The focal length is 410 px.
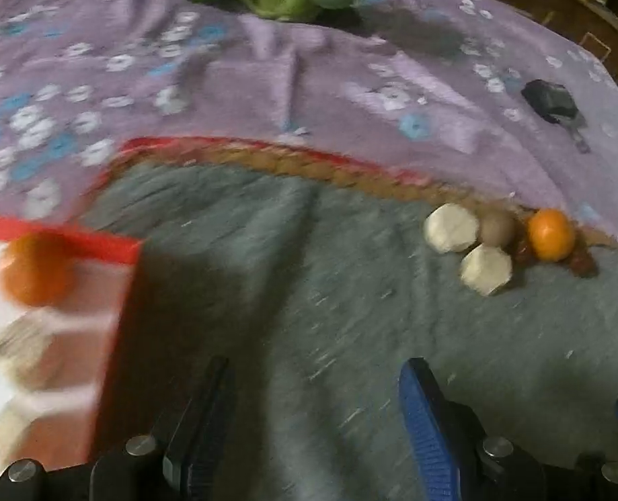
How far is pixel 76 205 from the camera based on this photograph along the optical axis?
197 millimetres

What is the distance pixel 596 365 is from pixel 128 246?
0.889 feet

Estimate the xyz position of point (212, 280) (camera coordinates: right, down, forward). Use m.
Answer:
(-0.045, 0.014, 0.192)

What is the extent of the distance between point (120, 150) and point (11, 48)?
0.22 metres

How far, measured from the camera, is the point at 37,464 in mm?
64

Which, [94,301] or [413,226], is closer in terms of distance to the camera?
[94,301]

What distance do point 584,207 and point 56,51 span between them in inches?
18.50

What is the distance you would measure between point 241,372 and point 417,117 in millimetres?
218

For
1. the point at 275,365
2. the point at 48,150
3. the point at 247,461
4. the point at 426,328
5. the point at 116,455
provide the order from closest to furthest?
the point at 116,455
the point at 247,461
the point at 275,365
the point at 426,328
the point at 48,150

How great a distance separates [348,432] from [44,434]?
131 millimetres

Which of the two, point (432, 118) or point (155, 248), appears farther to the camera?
point (432, 118)

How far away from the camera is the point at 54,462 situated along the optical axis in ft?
0.41

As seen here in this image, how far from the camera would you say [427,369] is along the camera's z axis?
0.11m

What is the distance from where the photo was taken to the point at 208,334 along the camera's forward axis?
0.580ft

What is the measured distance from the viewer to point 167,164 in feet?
0.72

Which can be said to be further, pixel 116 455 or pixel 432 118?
pixel 432 118

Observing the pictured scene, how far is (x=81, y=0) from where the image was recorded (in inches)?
13.26

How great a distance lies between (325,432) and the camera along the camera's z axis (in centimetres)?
16.5

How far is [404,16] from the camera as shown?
40.8cm

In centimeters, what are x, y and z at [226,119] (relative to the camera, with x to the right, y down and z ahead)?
(-5.4, -8.7, 26.2)

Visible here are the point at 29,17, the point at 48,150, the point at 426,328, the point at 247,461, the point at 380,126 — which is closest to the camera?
the point at 247,461

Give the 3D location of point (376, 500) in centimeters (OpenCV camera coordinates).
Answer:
(2.9, 10.6, 15.1)

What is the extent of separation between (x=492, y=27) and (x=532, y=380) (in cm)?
47.4
